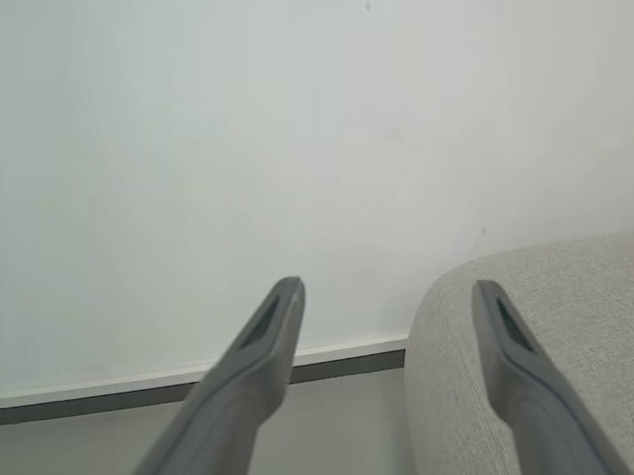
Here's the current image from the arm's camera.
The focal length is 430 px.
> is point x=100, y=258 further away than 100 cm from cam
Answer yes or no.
No
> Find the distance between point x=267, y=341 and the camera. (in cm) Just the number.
9
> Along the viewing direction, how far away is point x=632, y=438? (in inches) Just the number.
8
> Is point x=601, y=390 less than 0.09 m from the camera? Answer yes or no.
No
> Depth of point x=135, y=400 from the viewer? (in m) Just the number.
0.83
